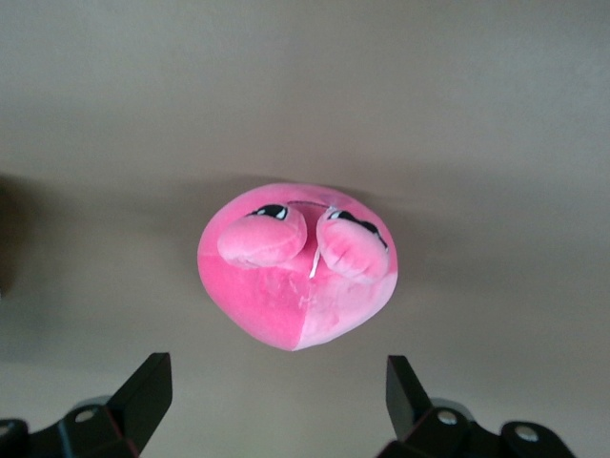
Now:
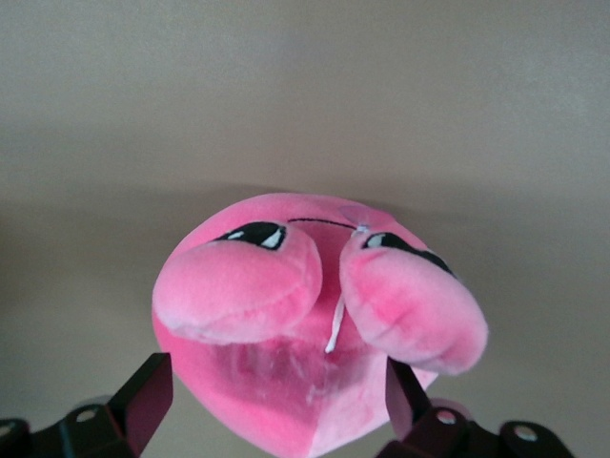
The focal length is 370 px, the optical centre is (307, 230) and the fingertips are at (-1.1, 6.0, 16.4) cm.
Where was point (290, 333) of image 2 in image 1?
[289, 267]
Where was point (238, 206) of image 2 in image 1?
[254, 193]
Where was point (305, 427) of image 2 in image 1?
[298, 321]
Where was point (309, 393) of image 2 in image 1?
[300, 301]
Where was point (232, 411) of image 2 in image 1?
[253, 317]
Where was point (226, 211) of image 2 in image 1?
[246, 196]
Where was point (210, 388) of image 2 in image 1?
[240, 304]
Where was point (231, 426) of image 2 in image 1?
[252, 329]
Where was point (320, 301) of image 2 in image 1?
[306, 248]
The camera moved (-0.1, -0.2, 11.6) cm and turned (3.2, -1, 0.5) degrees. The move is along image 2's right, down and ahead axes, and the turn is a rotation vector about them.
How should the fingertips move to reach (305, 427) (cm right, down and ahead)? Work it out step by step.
Match in image 1: (298, 321)
Lens distortion: small
With the camera's turn undone = (298, 321) rotated by (-3.2, 1, -0.5) degrees = (305, 343)
Disparity in y = 343 − 427 = -84 px
Pixels from centre = 343 − 230 = 113 px
Depth = (focal length × move down − pixels from centre × move ahead) / disparity = (370 × (-0.2) − 113 × 11.6) / (-84) = (-74 − 1310.8) / (-84) = -1384.8 / (-84) = 16.5 cm
Right of the camera = (x − centre x) × depth / focal length = (305 − 307) × 16.5 / 370 = -0.1 cm
Down from the camera = (y − centre y) × depth / focal length = (427 − 230) × 16.5 / 370 = 8.8 cm
From the fingertips = (right, down, depth) − fingertips = (-0.1, 8.8, 16.5) − (-1.1, 6.0, 16.4) = (1.0, 2.8, 0.1) cm
If I closed now, would that point be between the fingertips? no
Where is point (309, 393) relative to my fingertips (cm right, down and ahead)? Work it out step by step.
Match in image 1: (300, 301)
Lens distortion: small
With the camera's turn undone = (300, 301) rotated by (-3.2, 1, -0.5) degrees = (307, 323)
Disparity in y = 323 − 393 = -70 px
Pixels from centre = 323 − 230 = 93 px
Depth = (focal length × move down − pixels from centre × move ahead) / disparity = (370 × (-0.2) − 93 × 11.6) / (-70) = (-74 − 1078.8) / (-70) = -1152.8 / (-70) = 16.5 cm
Right of the camera = (x − centre x) × depth / focal length = (309 − 307) × 16.5 / 370 = 0.1 cm
Down from the camera = (y − centre y) × depth / focal length = (393 − 230) × 16.5 / 370 = 7.3 cm
From the fingertips = (right, down, depth) − fingertips = (0.1, 7.3, 16.5) − (-1.1, 6.0, 16.4) = (1.2, 1.3, 0.1) cm
If I closed now, would that point be between the fingertips? maybe
